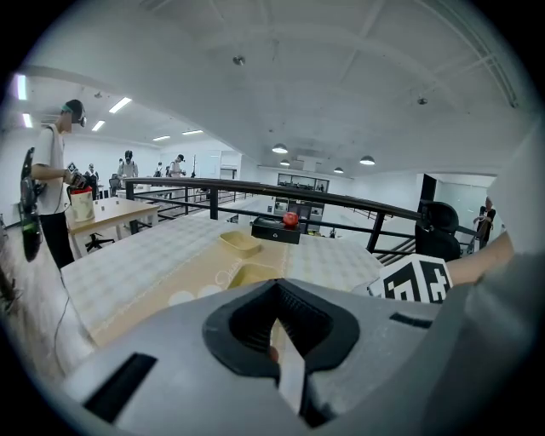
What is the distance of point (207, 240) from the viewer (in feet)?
1.773

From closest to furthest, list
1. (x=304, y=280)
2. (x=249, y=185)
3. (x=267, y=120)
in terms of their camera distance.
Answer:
(x=304, y=280) → (x=249, y=185) → (x=267, y=120)

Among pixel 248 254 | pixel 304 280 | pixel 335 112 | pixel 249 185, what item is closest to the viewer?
pixel 304 280

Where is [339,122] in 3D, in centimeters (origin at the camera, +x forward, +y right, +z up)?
(335.6, 212.1, 307.9)

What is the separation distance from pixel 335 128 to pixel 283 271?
512.1cm

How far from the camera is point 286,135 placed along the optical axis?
4723mm

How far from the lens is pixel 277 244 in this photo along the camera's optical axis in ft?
1.983

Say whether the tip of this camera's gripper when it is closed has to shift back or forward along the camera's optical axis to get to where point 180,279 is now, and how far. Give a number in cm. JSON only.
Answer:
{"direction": "forward", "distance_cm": 18.4}

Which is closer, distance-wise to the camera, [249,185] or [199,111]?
[249,185]

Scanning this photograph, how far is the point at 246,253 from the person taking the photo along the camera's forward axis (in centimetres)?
45.1

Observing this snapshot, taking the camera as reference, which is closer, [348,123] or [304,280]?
[304,280]

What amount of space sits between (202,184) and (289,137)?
503.9cm

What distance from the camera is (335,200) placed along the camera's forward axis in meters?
0.885

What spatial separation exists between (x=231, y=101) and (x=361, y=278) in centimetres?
399.1

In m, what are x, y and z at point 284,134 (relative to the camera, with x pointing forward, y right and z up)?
(4.614, 0.434, 3.309)

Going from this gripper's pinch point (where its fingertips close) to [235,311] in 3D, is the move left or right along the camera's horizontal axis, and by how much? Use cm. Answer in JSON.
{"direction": "left", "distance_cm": 3.0}

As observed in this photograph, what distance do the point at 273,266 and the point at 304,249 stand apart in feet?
0.715

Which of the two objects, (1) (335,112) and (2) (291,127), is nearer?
(1) (335,112)

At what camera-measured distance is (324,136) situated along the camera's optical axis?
4.405 metres

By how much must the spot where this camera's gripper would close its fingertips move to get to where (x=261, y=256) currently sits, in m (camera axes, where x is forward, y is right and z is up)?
(0.379, -0.055, -0.104)

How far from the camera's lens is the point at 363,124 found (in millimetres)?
3088

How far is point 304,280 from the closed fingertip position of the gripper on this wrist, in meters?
0.323

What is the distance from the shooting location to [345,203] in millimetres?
890

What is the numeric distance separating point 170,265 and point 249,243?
31.2 centimetres

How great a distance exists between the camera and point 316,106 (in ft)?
9.481

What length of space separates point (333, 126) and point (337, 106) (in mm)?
1026

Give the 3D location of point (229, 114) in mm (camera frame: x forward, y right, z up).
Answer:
(2769, -1174, 2705)
